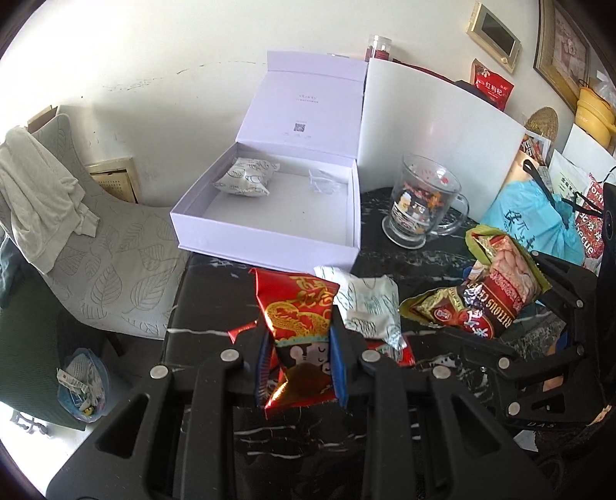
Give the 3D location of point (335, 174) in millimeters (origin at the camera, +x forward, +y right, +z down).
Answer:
(420, 63, -133)

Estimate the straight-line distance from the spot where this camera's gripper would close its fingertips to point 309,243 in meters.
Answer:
0.121

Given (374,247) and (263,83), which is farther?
(263,83)

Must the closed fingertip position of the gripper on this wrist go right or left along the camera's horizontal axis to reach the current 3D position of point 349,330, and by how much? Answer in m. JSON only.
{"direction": "right", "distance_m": 0.021}

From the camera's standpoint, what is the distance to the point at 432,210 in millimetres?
273

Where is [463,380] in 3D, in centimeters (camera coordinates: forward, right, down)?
(19.7, 19.3, 15.8)

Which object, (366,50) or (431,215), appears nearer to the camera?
(431,215)

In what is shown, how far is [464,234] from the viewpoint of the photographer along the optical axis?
0.382 metres

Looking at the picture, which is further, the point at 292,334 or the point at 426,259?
the point at 426,259

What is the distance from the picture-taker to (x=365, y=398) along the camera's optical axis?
0.213 ft

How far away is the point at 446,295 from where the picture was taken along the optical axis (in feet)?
0.386

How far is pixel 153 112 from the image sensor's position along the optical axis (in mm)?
545

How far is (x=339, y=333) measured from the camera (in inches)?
3.69

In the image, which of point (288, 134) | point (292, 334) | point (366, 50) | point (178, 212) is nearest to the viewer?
point (292, 334)

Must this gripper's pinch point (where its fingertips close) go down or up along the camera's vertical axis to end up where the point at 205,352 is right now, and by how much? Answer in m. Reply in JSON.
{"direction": "down", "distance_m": 0.071}

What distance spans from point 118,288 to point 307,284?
65.9cm

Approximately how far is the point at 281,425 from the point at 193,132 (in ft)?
2.481

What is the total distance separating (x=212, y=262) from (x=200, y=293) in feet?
0.156

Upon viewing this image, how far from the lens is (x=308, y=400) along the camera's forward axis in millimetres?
98

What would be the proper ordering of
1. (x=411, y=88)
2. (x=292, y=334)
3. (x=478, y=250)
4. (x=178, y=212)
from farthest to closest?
(x=411, y=88), (x=178, y=212), (x=478, y=250), (x=292, y=334)

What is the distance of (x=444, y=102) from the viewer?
304mm

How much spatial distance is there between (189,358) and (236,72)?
659 millimetres

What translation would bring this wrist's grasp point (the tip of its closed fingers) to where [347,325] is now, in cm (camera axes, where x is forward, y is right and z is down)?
(6.7, 4.1, 3.5)

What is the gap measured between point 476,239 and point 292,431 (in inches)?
8.31

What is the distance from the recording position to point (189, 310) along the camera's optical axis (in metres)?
0.234

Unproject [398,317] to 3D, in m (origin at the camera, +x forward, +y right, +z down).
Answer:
(0.213, 0.097, 0.070)

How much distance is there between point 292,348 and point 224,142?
71.0 cm
